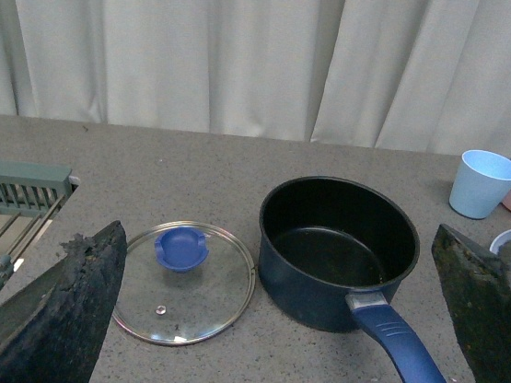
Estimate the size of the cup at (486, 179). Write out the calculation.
True size ~ 10.5 cm
Opposite edges: (473, 218), (495, 154)
Apparent size = sqrt((495 - 473)**2 + (218 - 154)**2) = 68 px
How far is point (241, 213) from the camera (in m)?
0.529
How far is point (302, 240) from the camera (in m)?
0.482
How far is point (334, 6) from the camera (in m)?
0.585
